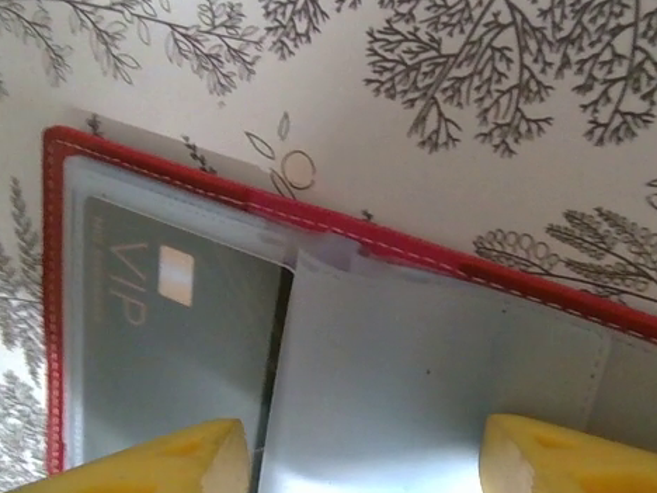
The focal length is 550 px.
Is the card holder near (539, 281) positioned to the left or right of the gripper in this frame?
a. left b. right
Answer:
b
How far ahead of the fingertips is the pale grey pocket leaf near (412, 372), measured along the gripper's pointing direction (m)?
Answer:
0.005 m
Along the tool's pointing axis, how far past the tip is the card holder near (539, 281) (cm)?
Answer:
0.6 cm
